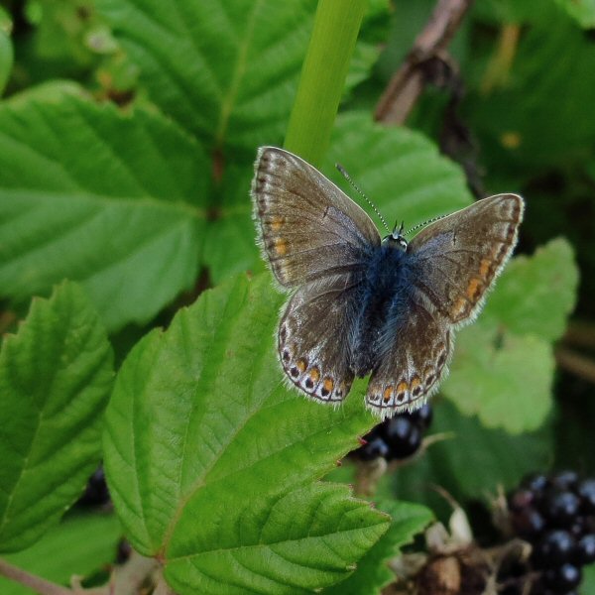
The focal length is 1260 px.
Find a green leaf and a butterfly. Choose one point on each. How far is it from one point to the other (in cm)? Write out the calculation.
Green leaf: at (371, 168), depth ~ 15.4 cm
Butterfly: at (372, 284), depth ~ 14.8 cm
Offset in the image plane ~ 1.4 cm
Depth offset = 15.4 - 14.8 = 0.6 cm
Total distance = sqrt(offset in the image plane**2 + depth offset**2) = sqrt(1.4**2 + 0.6**2) = 1.5 cm
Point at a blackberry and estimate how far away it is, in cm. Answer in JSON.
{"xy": [396, 436], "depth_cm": 13.6}
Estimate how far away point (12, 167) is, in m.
0.144
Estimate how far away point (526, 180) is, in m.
0.202
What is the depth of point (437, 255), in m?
0.144
